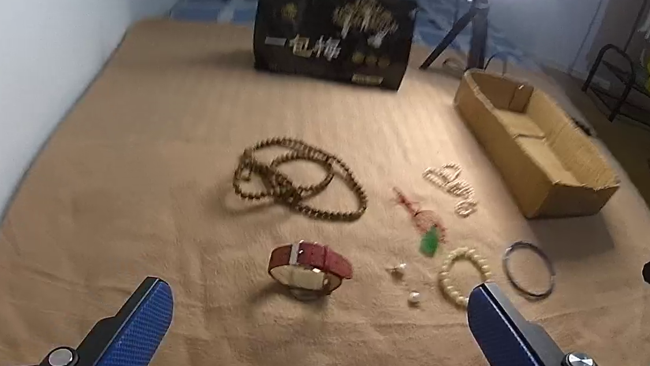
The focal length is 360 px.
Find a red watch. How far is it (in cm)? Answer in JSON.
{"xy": [310, 269], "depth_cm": 25.4}
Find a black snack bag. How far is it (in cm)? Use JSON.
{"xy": [317, 29], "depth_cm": 48.6}
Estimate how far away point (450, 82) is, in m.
0.600
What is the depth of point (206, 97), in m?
0.453
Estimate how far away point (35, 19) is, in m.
0.288
